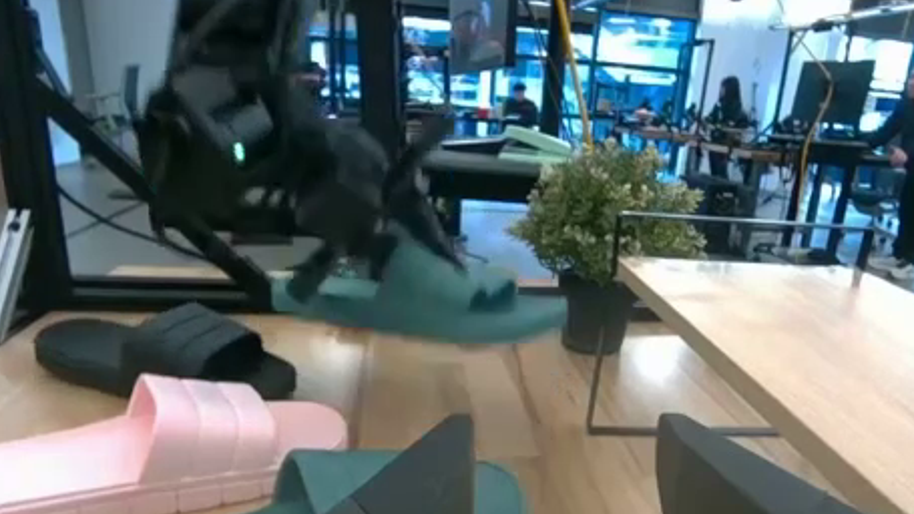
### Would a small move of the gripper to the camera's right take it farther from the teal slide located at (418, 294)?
yes

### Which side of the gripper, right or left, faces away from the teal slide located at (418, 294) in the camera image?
right

